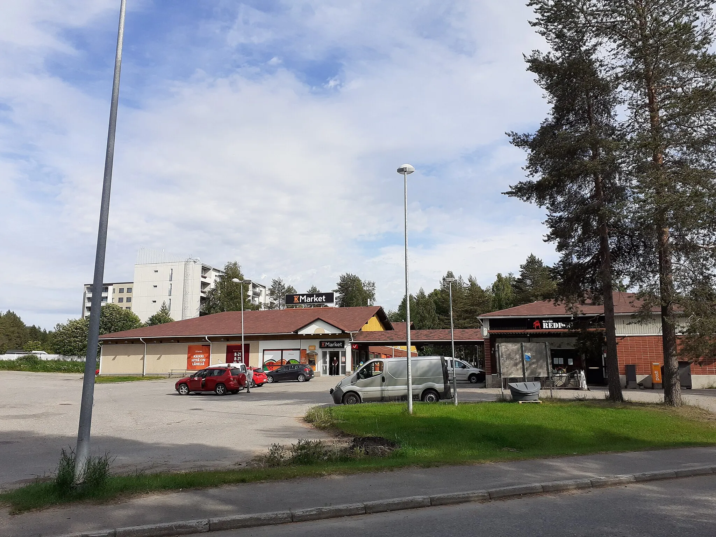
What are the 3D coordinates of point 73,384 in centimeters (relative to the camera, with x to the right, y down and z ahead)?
(-2069, 846, 3797)

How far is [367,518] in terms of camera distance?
6648 millimetres

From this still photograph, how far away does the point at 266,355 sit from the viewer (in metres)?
48.2

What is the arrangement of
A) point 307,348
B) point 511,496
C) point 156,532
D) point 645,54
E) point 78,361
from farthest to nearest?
point 78,361, point 307,348, point 645,54, point 511,496, point 156,532

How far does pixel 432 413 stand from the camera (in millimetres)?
15906

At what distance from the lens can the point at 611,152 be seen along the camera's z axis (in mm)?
17391

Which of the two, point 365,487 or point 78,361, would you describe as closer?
point 365,487

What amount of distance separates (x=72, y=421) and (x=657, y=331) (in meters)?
30.5

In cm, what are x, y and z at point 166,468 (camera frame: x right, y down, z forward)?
(-362, 379, 989)

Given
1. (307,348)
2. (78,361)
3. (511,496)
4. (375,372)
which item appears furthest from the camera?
(78,361)

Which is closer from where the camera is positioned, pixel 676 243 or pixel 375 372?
pixel 676 243

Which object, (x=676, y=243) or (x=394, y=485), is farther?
(x=676, y=243)

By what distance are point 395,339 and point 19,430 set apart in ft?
107

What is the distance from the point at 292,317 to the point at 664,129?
41.7 m

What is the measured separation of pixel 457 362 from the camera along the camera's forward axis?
122 feet

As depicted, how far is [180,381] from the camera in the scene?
29750 millimetres

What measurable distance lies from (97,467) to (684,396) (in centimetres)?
2445

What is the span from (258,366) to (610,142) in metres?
37.7

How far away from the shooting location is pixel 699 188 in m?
15.6

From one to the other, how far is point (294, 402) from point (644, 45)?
19.3 m

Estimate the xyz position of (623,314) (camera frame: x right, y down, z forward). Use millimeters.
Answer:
(15419, 2653, 30344)

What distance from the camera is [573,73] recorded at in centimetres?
1883

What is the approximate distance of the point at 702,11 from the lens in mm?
17078
